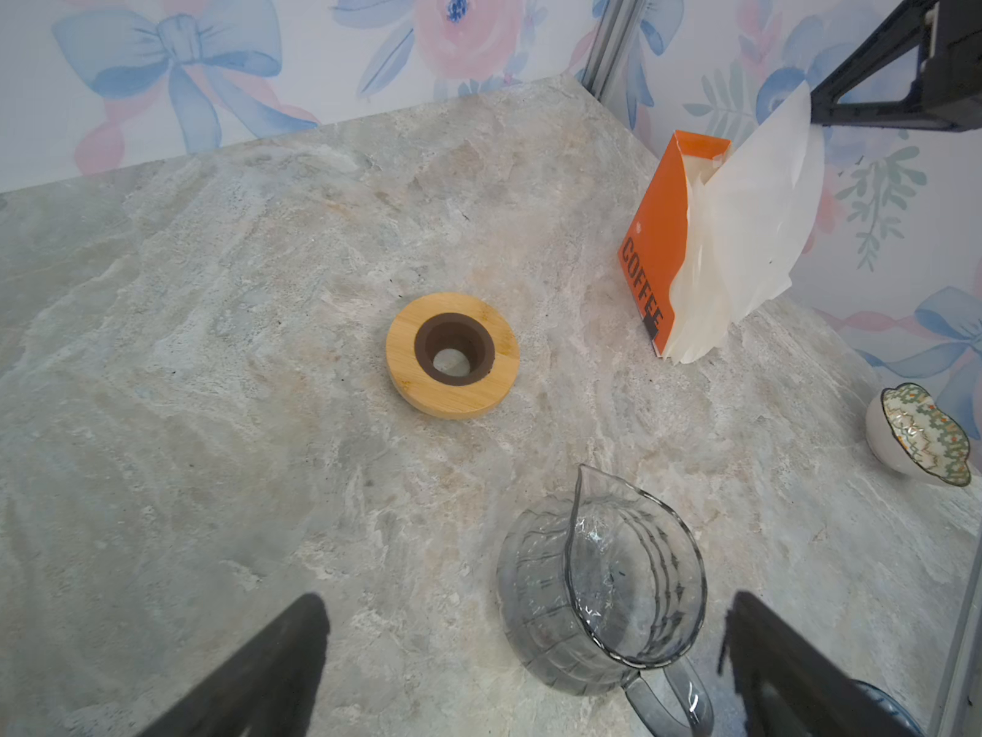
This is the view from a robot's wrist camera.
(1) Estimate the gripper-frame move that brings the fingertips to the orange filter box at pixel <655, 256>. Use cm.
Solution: right: 12.2 / up: 0.9 / forward: 32.6
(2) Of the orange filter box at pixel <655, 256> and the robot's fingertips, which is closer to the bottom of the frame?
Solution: the robot's fingertips
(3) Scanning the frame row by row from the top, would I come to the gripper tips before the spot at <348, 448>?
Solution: no
